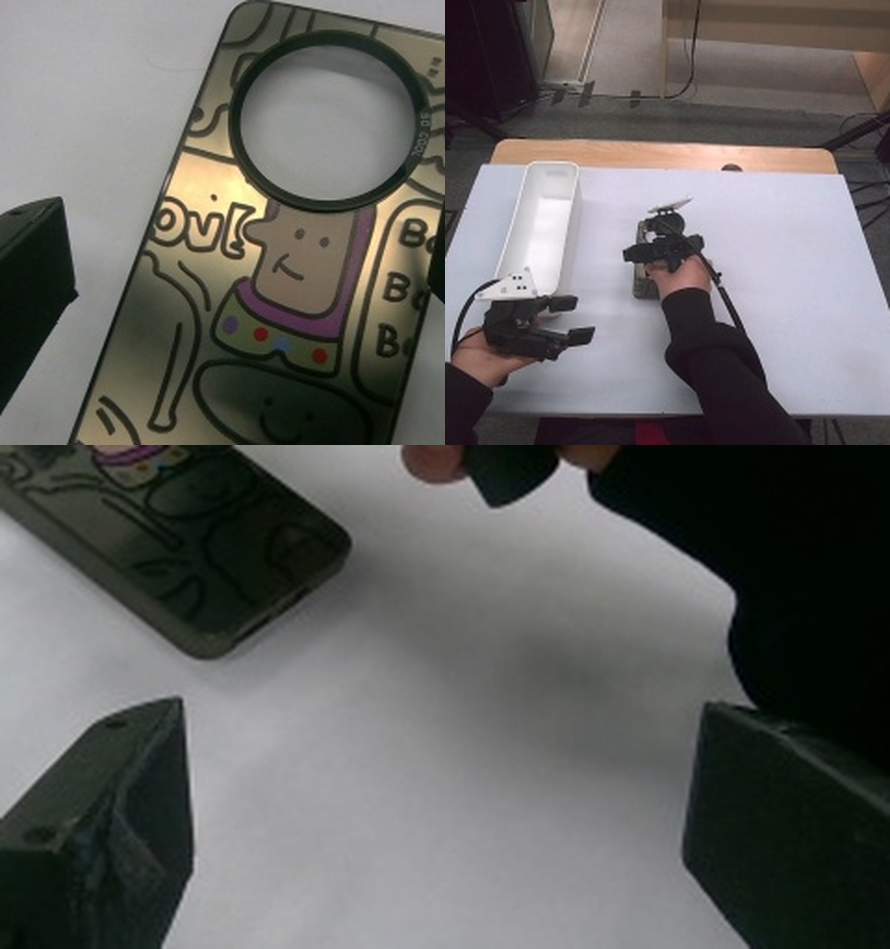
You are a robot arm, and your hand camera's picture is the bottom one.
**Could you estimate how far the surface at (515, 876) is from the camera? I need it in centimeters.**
21.5 cm

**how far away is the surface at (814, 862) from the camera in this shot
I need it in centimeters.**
8.7 cm

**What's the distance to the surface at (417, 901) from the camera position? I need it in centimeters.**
19.7 cm

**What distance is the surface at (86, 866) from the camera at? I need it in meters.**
0.066 m

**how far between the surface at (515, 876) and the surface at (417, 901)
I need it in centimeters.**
3.2 cm

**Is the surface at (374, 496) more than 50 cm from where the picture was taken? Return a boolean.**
false

